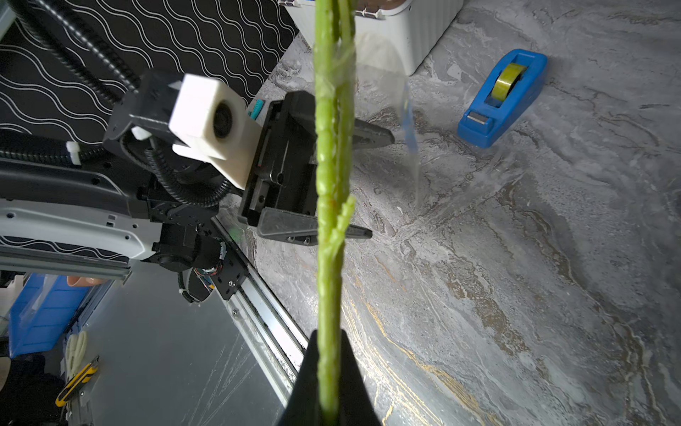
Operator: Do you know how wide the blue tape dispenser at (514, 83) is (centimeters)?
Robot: roughly 6.6 centimetres
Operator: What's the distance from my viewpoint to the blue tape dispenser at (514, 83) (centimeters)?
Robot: roughly 31.8 centimetres
